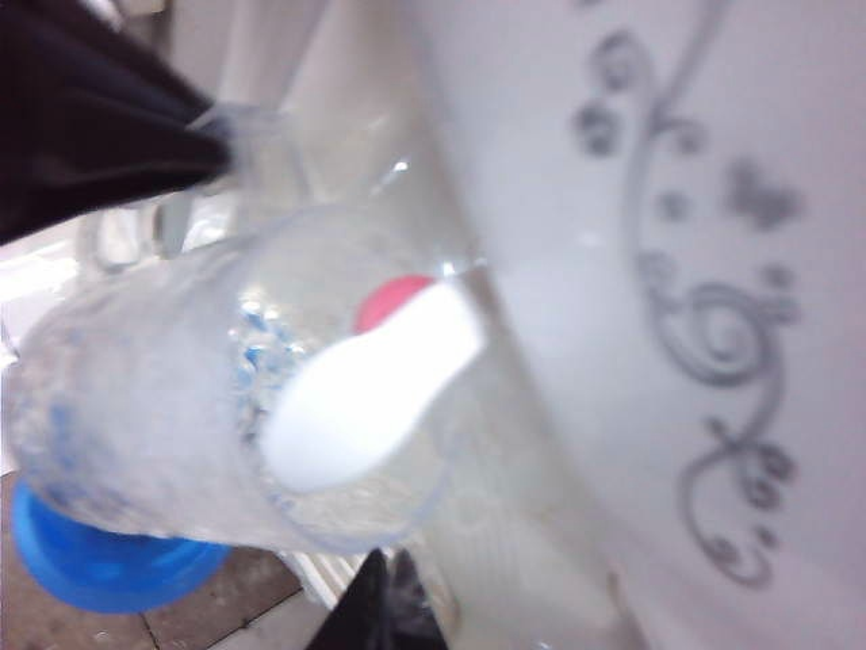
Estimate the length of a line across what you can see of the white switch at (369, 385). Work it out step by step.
Real size ≈ 2.1 cm
Opposite edges: (341, 341), (404, 442)
Size in pixels = sqrt((404 - 341)^2 + (442 - 341)^2) = 119 px
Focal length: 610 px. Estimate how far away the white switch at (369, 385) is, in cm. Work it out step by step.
Distance = focal length * real size / size in pixels = 610 * 2.1 / 119 = 10.8 cm
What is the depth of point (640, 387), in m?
0.082
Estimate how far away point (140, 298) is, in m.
0.134
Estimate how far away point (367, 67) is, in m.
0.119
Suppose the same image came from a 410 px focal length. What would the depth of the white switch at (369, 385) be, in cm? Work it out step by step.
Distance = focal length * real size / size in pixels = 410 * 2.1 / 119 = 7.2 cm
